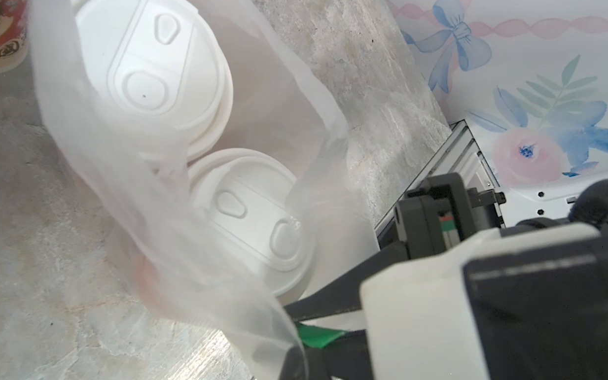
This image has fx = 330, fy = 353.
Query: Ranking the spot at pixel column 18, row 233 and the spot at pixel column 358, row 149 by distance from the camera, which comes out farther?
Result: the spot at pixel column 358, row 149
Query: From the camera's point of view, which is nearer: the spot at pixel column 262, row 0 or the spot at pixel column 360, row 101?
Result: the spot at pixel column 262, row 0
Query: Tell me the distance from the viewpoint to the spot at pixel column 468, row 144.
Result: 66.6 cm
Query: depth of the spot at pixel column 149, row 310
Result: 30.0 cm
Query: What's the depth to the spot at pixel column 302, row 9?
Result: 46.7 cm
